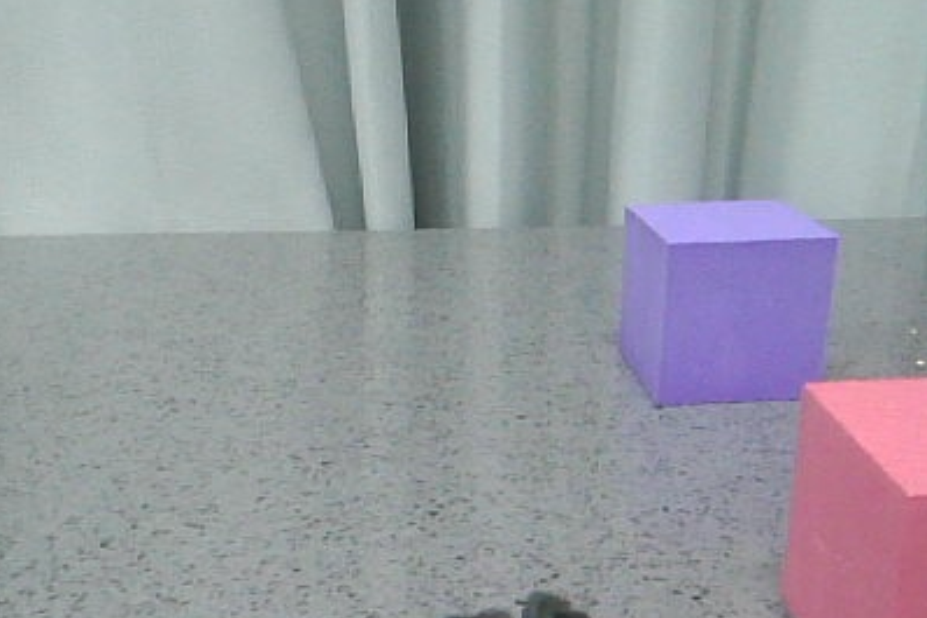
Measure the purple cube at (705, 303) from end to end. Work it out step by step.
Real size: about 7.8 cm
Edge pixels: (623, 303), (828, 303)
Size in pixels = 828 - 623 = 205 px
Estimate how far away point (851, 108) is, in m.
0.654
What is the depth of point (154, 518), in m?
0.329
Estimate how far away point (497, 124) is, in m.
0.629
